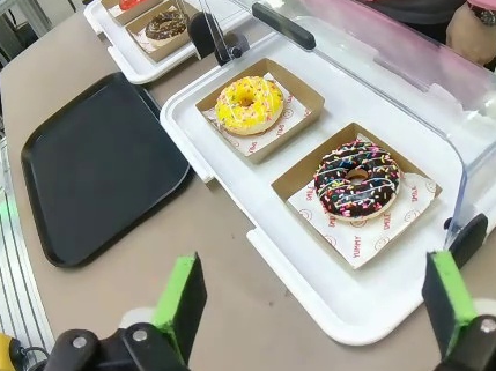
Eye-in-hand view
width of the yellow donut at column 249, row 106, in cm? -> Roughly 9.1 centimeters.
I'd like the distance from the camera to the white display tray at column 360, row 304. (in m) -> Roughly 0.384 meters.
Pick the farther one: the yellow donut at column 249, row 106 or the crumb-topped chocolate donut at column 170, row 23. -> The crumb-topped chocolate donut.
